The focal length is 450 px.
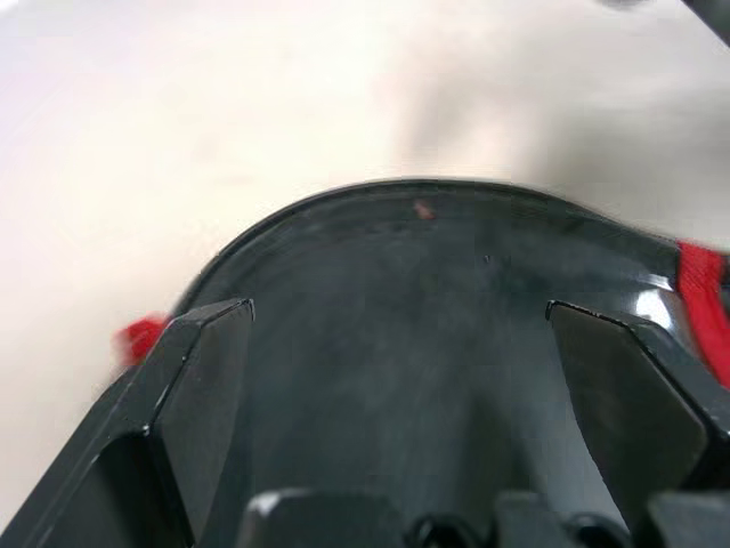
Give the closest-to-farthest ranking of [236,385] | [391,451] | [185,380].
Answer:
[185,380], [236,385], [391,451]

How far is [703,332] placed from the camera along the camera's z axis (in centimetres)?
13.1

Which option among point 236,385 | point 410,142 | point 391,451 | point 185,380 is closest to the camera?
point 185,380

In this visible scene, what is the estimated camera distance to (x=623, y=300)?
14.1 centimetres

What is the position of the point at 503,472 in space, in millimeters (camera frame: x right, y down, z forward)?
(31, 45, 103)

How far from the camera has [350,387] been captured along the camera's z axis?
0.124 meters

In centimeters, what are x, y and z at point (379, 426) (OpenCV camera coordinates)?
(0.3, 3.8, 11.5)

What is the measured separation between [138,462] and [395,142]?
0.682ft

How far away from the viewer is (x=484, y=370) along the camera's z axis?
0.125 meters

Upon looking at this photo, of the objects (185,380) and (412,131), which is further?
(412,131)

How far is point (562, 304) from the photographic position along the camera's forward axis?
0.330 ft

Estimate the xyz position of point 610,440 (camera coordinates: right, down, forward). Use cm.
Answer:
(4.3, 2.9, 7.9)

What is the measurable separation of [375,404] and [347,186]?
113 millimetres

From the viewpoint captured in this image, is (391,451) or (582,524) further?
(391,451)

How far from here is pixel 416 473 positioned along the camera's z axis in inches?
4.16

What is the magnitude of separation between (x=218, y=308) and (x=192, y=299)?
71 mm

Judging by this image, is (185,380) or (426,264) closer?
(185,380)

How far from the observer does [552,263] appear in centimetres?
15.0

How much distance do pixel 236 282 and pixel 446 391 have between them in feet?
0.256

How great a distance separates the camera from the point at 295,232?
0.162 meters

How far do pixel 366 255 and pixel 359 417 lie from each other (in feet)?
0.198

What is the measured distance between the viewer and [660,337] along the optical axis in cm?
7.4

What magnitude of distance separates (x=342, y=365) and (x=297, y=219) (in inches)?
2.37
